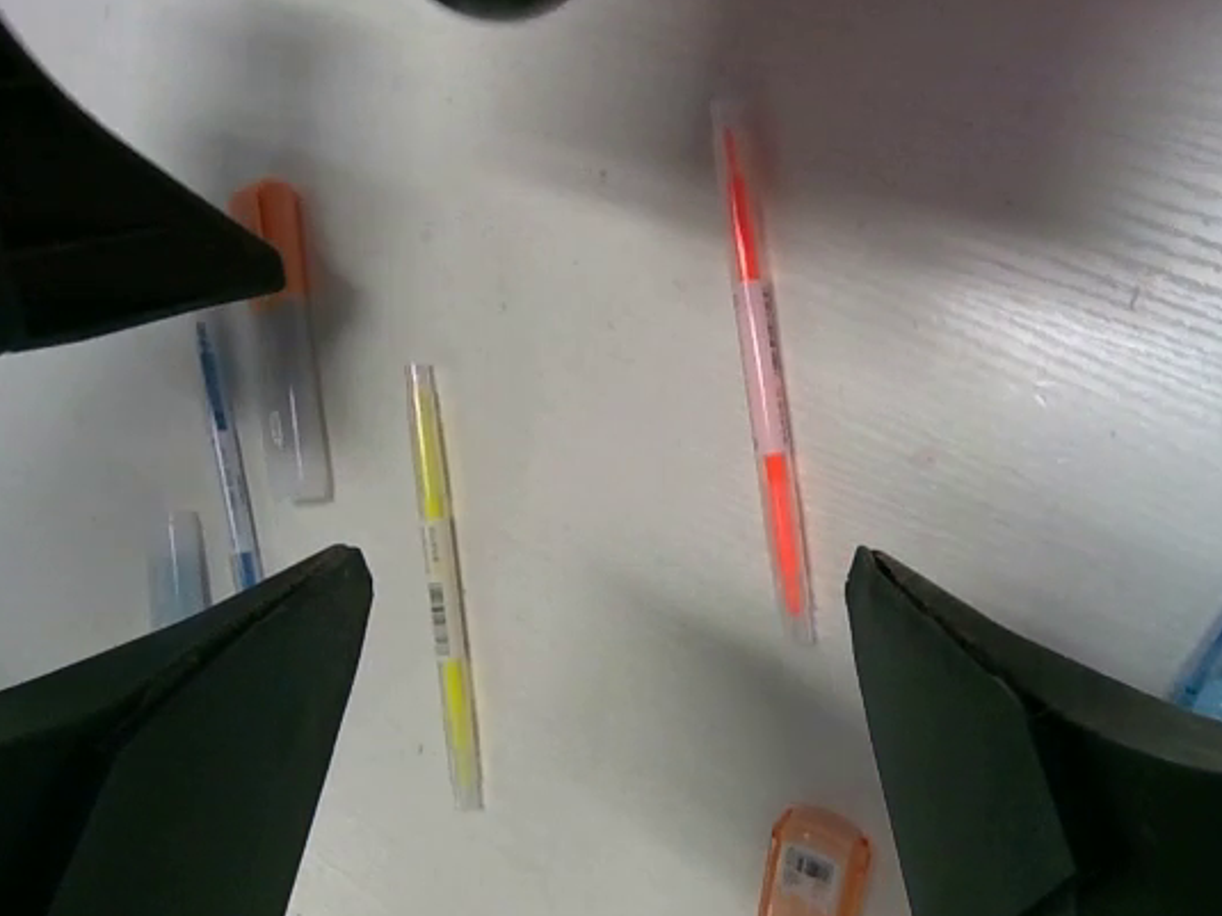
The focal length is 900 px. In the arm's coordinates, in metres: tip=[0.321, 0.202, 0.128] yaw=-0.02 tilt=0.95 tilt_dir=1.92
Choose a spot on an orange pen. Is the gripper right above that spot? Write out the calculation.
Orange pen: at (752, 284)
Spot straight below the gripper: (804, 523)
Gap right in the image ≈ -0.014 m
Gap up in the image ≈ 0.067 m
Image right, in the arm's axes = (cos(yaw), sin(yaw)) = (cos(-0.02), sin(-0.02)) = (1.000, -0.020)
Image up, in the arm's axes = (-sin(yaw), cos(yaw)) = (0.020, 1.000)
Move = gap right × image right + gap up × image up = -0.014 × (1.000, -0.020) + 0.067 × (0.020, 1.000) = (-0.013, 0.067) m
Target = tip + move = (0.321, 0.202) + (-0.013, 0.067) = (0.308, 0.269) m
Distance to move = √((-0.013)² + 0.067²) = 0.068 m
Lined up (within 0.02 m)? 0.068 ≥ 0.02, so no
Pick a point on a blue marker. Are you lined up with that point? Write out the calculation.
Blue marker: at (220, 412)
Spot straight below the gripper: (804, 523)
Gap right in the image ≈ -0.239 m
Gap up in the image ≈ 0.034 m
Image right, in the arm's axes = (cos(yaw), sin(yaw)) = (cos(-0.02), sin(-0.02)) = (1.000, -0.020)
Image up, in the arm's axes = (-sin(yaw), cos(yaw)) = (0.020, 1.000)
Move = gap right × image right + gap up × image up = -0.239 × (1.000, -0.020) + 0.034 × (0.020, 1.000) = (-0.238, 0.039) m
Target = tip + move = (0.321, 0.202) + (-0.238, 0.039) = (0.083, 0.241) m
Distance to move = √((-0.238)² + 0.039²) = 0.241 m
Lined up (within 0.02 m)? 0.241 ≥ 0.02, so no
